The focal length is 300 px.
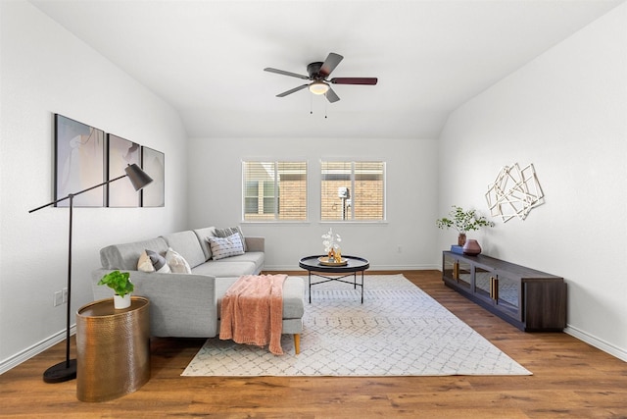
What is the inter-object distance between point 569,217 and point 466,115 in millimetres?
2490

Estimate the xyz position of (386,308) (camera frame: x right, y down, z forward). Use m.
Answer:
(0.89, 1.21, 3.68)

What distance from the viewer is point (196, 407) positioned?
1.87 metres

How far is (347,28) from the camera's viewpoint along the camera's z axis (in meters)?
2.80

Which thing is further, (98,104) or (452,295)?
(452,295)

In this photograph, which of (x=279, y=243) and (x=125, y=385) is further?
(x=279, y=243)

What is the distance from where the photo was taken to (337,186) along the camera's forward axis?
6023 mm

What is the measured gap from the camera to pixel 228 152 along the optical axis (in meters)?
5.86

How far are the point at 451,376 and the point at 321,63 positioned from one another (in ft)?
10.4

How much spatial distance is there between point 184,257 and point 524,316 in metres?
3.81

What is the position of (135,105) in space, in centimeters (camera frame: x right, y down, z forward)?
(-234, -137, 398)

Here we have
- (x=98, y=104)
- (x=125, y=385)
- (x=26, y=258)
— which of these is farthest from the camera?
(x=98, y=104)

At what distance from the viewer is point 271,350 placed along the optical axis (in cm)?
246

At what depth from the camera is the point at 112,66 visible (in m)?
3.49

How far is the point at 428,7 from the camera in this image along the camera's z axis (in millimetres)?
2490

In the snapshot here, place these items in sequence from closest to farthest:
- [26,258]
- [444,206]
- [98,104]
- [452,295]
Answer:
[26,258], [98,104], [452,295], [444,206]

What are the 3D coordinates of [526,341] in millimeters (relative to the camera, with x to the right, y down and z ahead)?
(1979, 1228, 2807)

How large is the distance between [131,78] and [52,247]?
234cm

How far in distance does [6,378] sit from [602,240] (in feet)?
16.1

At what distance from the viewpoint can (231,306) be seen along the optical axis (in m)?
2.52

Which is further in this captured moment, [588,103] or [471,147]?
[471,147]

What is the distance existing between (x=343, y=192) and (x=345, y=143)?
964mm

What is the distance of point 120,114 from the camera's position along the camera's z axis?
3.67 meters
